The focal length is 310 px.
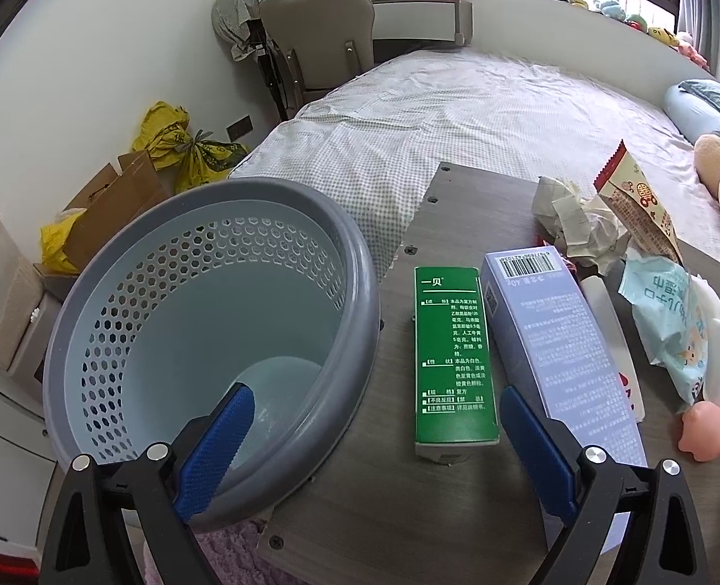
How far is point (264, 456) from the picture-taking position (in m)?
0.104

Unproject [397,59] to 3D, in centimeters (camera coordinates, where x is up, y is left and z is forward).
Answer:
(86.8, -12.5, 90.6)

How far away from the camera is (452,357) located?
115 millimetres

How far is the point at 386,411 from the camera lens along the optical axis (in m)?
0.136

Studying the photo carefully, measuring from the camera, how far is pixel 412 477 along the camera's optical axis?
115 millimetres

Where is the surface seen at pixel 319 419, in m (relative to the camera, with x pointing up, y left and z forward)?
(-0.050, 0.016, 0.115)

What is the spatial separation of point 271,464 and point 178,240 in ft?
0.790

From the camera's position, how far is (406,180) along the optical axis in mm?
393

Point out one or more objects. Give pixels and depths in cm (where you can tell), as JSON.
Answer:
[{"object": "red-edged snack wrapper", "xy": [641, 206]}, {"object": "flat green carton", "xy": [452, 353], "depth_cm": 11.6}, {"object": "grey perforated wastebasket", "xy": [122, 318], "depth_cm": 23.3}, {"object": "lavender carton", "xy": [561, 348], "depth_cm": 10.8}]

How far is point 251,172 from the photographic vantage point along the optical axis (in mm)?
480

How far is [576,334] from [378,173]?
0.355 m

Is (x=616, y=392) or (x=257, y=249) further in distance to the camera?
(x=257, y=249)

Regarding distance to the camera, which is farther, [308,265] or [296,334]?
[296,334]

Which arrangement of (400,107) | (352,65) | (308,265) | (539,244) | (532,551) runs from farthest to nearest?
(352,65) > (400,107) > (308,265) > (539,244) > (532,551)

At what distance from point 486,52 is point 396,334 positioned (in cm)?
149.8

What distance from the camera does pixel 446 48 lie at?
1.019 meters

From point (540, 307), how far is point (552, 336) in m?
0.015

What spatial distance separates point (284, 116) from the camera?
133.7 centimetres
